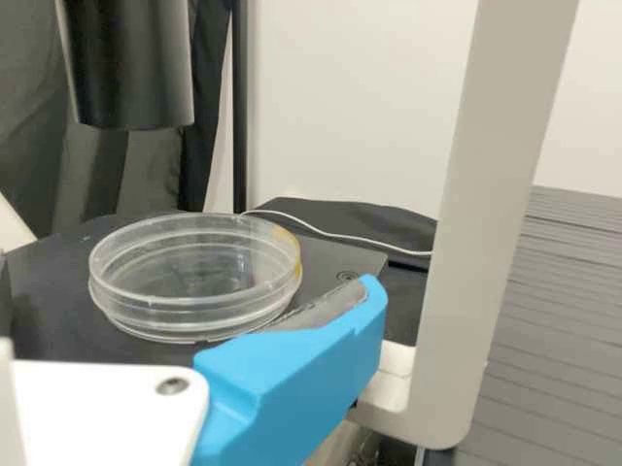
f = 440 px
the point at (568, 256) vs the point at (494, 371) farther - the point at (568, 256)
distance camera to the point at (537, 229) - 41 cm
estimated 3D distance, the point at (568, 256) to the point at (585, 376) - 17 cm
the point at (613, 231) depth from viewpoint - 42 cm
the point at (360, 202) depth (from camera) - 87 cm
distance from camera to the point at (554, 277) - 31 cm
